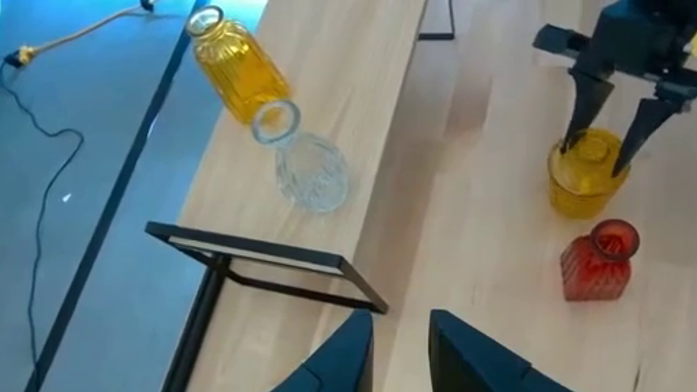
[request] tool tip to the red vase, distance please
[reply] Approximately 34.2 centimeters.
